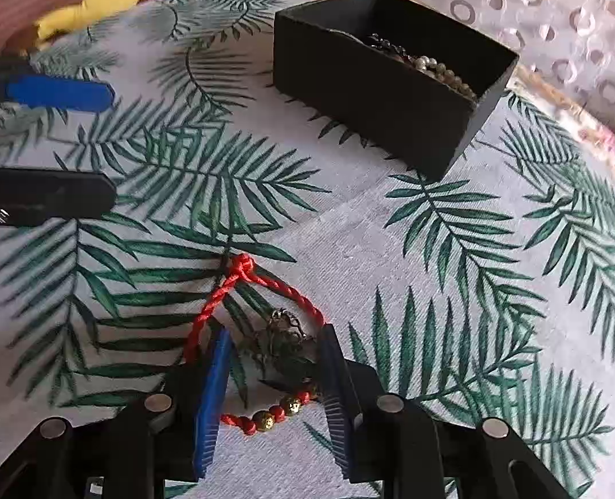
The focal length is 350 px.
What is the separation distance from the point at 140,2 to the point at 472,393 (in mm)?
1036

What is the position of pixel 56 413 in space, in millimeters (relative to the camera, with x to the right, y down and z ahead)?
(-97, 66, 102)

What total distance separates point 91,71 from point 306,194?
0.224m

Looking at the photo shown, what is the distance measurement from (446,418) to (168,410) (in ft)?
0.344

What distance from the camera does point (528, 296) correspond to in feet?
0.505

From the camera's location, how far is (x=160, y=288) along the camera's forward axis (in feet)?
0.451

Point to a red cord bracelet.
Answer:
(279, 287)

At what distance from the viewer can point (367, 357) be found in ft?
0.433

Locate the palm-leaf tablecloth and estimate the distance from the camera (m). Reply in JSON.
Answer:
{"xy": [476, 265], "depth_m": 0.160}

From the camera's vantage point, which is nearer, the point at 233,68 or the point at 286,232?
the point at 286,232

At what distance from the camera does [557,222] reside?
0.186 m

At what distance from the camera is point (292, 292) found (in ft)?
0.470

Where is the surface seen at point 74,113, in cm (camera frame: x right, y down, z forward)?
(-16.2, -9.8, 19.6)

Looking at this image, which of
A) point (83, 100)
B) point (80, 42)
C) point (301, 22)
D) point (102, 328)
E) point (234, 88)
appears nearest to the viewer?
point (102, 328)

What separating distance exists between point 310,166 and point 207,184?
5.4cm

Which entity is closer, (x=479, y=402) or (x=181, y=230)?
(x=479, y=402)

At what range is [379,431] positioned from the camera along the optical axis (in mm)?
72

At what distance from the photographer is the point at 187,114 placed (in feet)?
0.655

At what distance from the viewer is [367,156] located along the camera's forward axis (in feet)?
0.632
